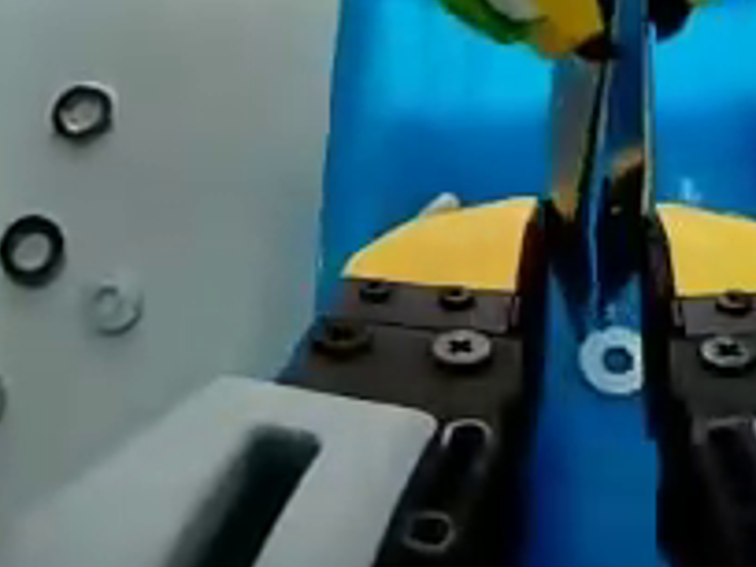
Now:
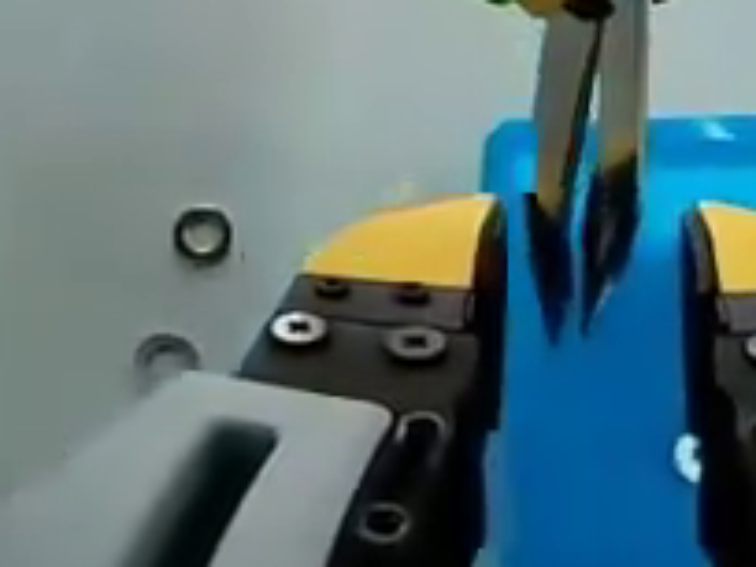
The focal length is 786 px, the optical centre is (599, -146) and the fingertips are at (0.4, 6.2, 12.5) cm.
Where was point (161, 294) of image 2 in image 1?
[44, 175]
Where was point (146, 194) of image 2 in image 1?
[36, 81]
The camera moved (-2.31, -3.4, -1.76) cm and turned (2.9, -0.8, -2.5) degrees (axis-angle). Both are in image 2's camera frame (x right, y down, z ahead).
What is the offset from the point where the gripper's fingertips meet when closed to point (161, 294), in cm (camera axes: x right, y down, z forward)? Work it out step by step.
Match in image 1: (44, 175)
Lens distortion: too large to triangulate
Depth by eye ≈ 16.5 cm
Right of the camera ≈ -11.9 cm
Down from the camera ≈ 12.0 cm
From the fingertips = (right, down, depth) - fingertips = (-11.9, 12.0, 16.5) - (0.4, 6.2, 12.5) = (-12.3, 5.8, 4.0) cm
Would closing now pinch that exact spot? no
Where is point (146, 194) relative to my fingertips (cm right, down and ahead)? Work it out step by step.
Match in image 1: (36, 81)
Lens distortion: too large to triangulate
Depth by eye ≈ 19.0 cm
Right of the camera ≈ -13.5 cm
Down from the camera ≈ 10.1 cm
From the fingertips = (right, down, depth) - fingertips = (-13.5, 10.1, 19.0) - (0.4, 6.2, 12.5) = (-13.9, 3.9, 6.5) cm
Would closing now pinch that exact spot? no
